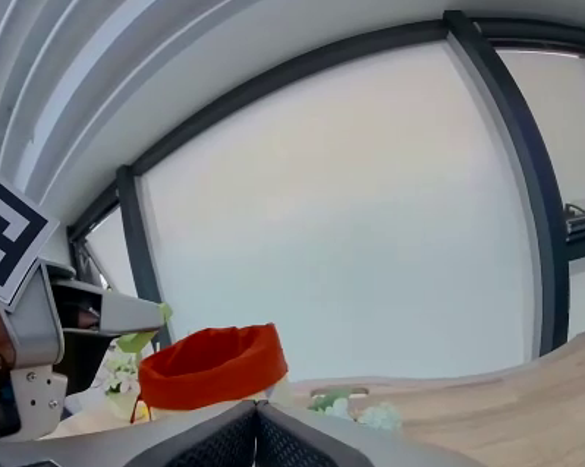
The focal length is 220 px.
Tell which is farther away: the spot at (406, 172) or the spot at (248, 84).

The spot at (248, 84) is further.

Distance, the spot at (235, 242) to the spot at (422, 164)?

Close to 74.0 cm.

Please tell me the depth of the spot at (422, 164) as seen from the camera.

71.1 cm from the camera.

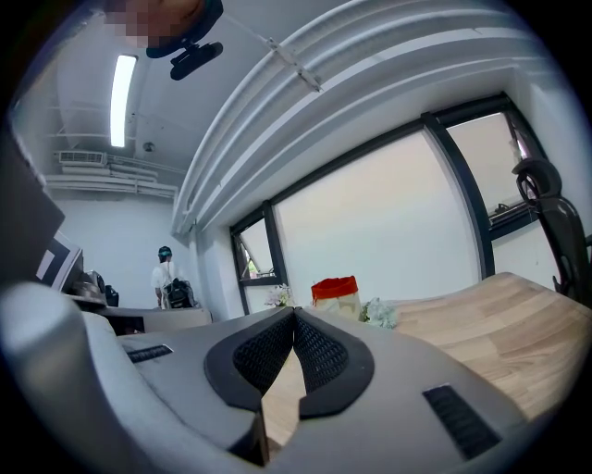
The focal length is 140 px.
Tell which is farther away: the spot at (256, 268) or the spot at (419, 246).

The spot at (256, 268) is further.

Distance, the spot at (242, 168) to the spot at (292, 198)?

Close to 58.5 cm.

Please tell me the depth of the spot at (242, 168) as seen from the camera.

123.8 cm from the camera.

